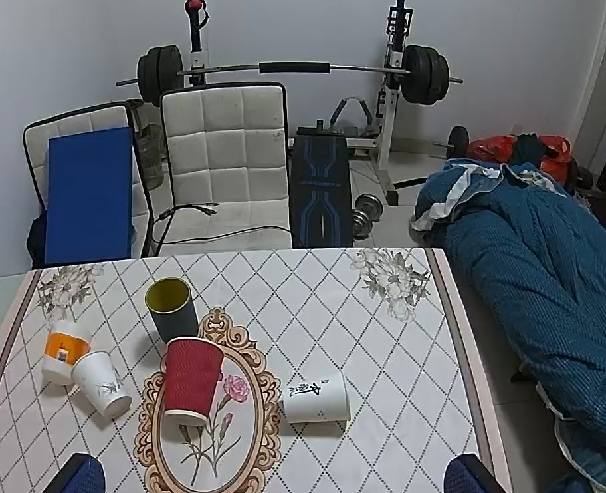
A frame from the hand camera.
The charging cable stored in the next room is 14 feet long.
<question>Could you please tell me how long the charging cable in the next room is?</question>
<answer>The charging cable is 14 feet long.</answer>
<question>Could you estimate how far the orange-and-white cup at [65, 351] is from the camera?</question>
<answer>Roughly 54.0 centimetres.</answer>
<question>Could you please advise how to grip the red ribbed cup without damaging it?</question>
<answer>Gently, without squeezing hard</answer>
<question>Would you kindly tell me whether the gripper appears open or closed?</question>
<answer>It appears open</answer>
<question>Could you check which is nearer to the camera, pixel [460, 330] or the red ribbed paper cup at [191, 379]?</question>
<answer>The red ribbed paper cup at [191, 379].</answer>
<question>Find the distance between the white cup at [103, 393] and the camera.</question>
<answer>Roughly 50.0 centimetres.</answer>
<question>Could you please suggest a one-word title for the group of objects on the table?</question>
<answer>Cups</answer>
